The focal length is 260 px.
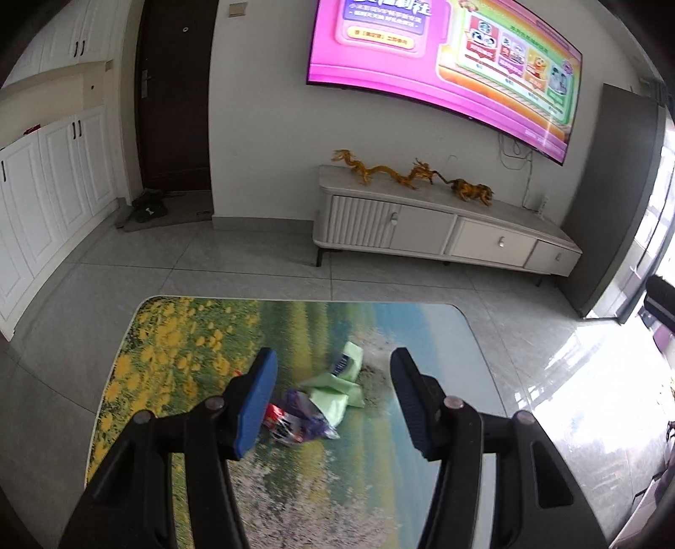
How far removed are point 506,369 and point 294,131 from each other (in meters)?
1.43

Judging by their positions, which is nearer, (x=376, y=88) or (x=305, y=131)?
(x=376, y=88)

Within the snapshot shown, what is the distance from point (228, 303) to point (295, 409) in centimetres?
21.4

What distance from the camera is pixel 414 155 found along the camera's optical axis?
1.14 metres

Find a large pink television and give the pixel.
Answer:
(443,63)

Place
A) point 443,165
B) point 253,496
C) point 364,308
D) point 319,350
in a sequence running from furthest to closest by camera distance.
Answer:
point 443,165, point 364,308, point 319,350, point 253,496

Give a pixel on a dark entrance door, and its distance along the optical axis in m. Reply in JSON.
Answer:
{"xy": [175, 92], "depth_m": 1.247}

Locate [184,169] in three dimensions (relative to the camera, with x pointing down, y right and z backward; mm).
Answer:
(-919, -1199, -1675)

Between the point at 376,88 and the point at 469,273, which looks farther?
the point at 469,273

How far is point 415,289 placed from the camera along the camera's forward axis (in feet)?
3.95

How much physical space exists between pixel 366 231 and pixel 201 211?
116.1cm

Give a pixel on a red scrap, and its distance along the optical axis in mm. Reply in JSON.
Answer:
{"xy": [274, 412], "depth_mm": 247}

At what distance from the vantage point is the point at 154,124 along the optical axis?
138.5cm

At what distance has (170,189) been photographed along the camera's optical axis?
69.70 inches

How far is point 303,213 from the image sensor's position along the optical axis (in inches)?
53.71

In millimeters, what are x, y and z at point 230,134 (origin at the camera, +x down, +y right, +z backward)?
(-741, -511, -1053)

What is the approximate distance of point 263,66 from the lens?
83.0cm

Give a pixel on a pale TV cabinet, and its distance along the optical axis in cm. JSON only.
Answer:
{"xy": [443, 231], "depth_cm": 111.9}

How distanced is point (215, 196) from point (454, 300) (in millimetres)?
1385

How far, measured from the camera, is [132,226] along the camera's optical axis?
1.35 m

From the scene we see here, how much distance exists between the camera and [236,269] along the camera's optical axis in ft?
3.81
